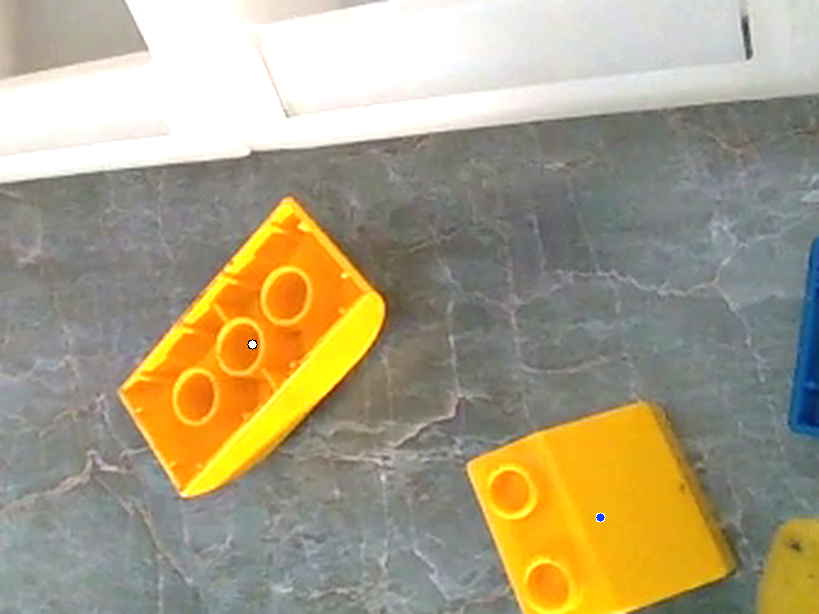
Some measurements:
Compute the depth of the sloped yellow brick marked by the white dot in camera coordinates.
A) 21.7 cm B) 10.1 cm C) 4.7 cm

A

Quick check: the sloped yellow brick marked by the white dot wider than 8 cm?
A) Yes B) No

B

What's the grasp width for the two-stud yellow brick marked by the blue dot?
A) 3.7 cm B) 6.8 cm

A

